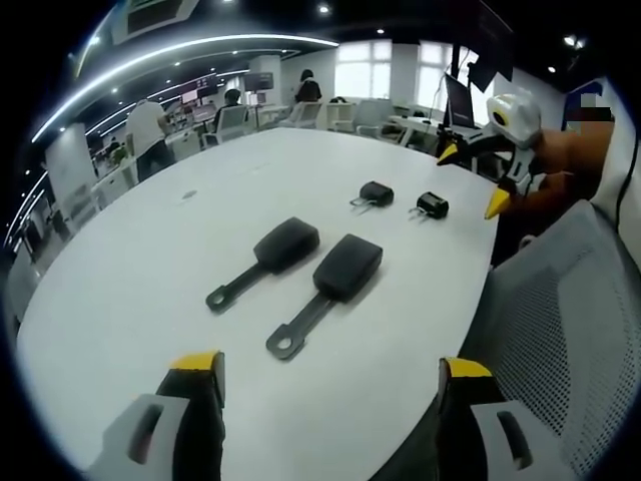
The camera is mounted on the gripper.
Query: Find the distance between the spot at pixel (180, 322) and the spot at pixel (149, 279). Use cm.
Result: about 10.9 cm
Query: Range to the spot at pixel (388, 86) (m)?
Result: about 3.092 m
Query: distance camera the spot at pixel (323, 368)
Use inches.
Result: about 6.6 in
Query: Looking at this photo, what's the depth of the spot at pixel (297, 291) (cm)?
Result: about 22.7 cm
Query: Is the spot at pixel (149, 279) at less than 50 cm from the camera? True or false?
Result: true
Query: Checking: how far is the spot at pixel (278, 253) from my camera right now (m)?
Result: about 0.240 m
